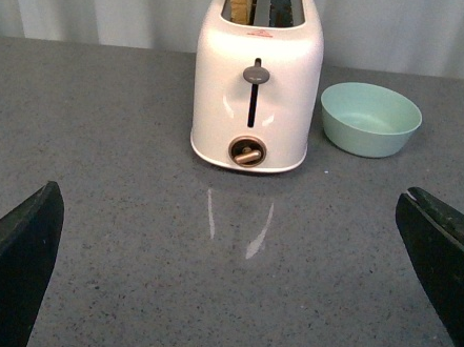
| range to the toaster | 37.3 centimeters. |
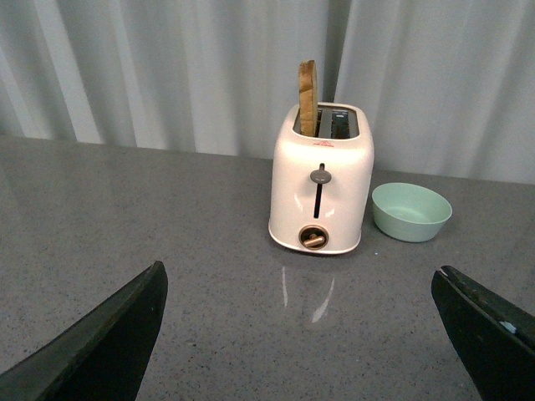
| range to the toaster | 37.6 centimeters. |
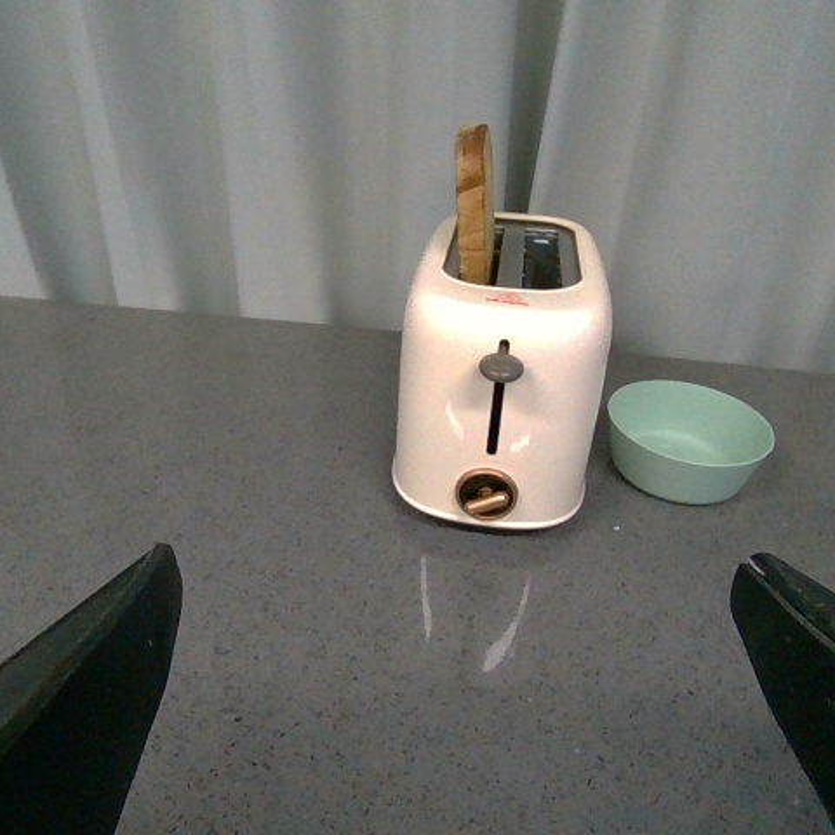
| range to the toaster | 37.4 centimeters. |
